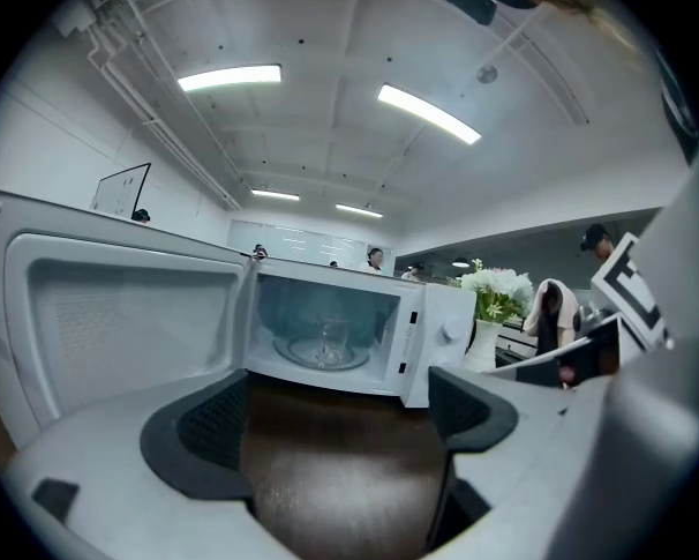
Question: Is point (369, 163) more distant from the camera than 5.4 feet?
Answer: Yes.

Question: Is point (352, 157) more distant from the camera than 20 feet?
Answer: No.

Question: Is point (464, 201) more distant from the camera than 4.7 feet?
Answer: Yes.

